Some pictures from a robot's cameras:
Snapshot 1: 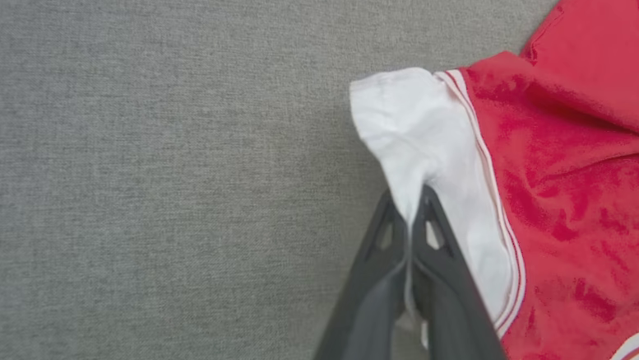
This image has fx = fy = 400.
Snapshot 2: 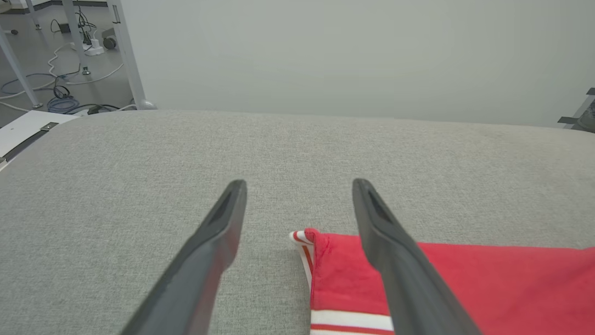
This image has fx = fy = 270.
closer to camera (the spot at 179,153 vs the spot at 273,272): The spot at 273,272
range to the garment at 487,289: 218 mm
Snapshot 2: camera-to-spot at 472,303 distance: 208 mm
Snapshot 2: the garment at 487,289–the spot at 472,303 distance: 22 mm
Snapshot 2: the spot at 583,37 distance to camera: 606 mm
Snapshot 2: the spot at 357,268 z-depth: 197 mm
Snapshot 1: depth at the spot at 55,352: 174 mm
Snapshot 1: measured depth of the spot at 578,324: 205 mm
